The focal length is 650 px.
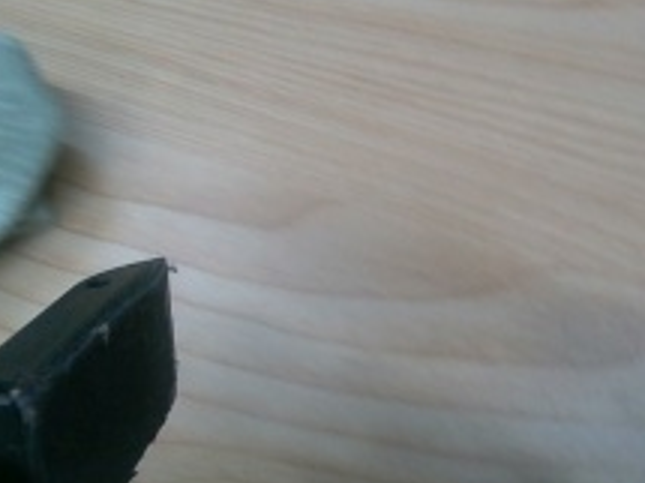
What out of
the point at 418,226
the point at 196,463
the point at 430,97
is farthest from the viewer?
the point at 430,97

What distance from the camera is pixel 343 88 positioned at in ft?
0.592

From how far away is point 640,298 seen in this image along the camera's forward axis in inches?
5.59

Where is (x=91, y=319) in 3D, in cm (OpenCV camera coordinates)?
(-2.6, 0.9, 7.7)

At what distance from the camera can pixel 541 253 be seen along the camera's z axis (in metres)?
0.150

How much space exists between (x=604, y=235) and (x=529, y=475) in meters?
0.061

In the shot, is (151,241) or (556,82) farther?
(556,82)

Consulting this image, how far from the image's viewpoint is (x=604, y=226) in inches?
6.02

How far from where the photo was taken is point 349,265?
0.496ft

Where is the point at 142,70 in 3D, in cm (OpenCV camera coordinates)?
(-5.0, -4.8, 18.8)

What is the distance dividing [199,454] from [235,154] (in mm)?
76

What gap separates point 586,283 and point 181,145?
106mm

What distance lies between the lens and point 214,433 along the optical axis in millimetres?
132

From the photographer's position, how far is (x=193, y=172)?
0.168 metres

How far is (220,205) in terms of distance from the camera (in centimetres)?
16.2

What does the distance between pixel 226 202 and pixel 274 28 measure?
6.3 cm

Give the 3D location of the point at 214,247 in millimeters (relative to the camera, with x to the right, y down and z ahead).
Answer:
(-25, 2, 156)

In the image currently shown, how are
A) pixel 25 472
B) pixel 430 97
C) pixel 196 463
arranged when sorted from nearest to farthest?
pixel 25 472
pixel 196 463
pixel 430 97

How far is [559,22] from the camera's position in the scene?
7.54 inches

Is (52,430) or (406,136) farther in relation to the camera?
(406,136)

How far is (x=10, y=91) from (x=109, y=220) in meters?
0.035

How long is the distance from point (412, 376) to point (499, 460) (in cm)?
2.4
